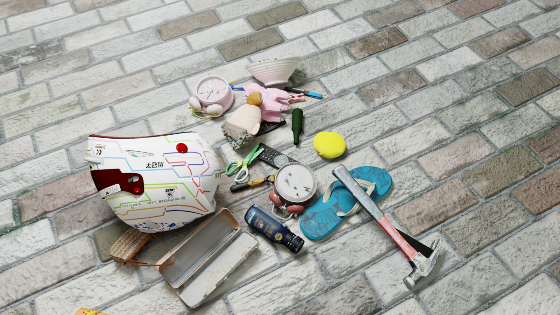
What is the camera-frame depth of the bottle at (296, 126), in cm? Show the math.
Edges: (297, 108), (296, 145)
Physical span across the line of sight ≈ 11.1 cm
Span in pixels = √((297 − 296)² + (145 − 108)²) = 37 px
Focal length ≈ 400 px
Depth = focal length × physical span / span in pixels = 400 × 11.1 / 37 = 120.0 cm
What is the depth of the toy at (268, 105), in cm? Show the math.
Edges: (244, 94), (289, 94)
Physical span across the line of sight ≈ 13.6 cm
Span in pixels = 289 − 244 = 45 px
Depth = focal length × physical span / span in pixels = 400 × 13.6 / 45 = 120.9 cm
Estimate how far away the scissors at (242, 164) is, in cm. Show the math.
Edges: (263, 147), (236, 182)
Physical span across the line of sight ≈ 12.1 cm
Span in pixels = √((263 − 236)² + (182 − 147)²) = 44 px
Depth = focal length × physical span / span in pixels = 400 × 12.1 / 44 = 110.0 cm
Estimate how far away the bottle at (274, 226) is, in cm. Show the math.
Edges: (247, 210), (301, 248)
Physical span across the line of sight ≈ 16.3 cm
Span in pixels = √((301 − 247)² + (248 − 210)²) = 66 px
Depth = focal length × physical span / span in pixels = 400 × 16.3 / 66 = 98.8 cm
